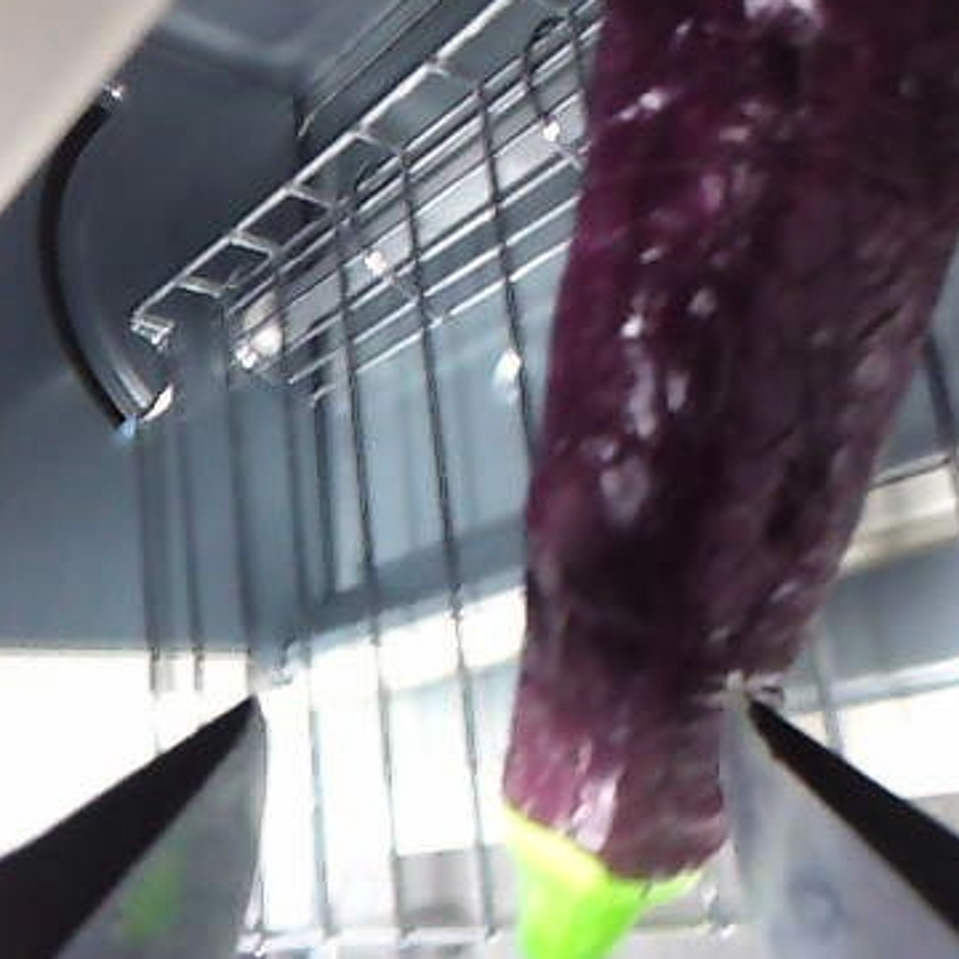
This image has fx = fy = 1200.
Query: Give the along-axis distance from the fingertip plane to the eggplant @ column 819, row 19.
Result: 0.9 cm
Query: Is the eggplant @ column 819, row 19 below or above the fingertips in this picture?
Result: above
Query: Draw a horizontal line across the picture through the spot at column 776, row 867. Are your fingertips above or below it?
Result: above
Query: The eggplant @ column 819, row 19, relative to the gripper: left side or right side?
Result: right
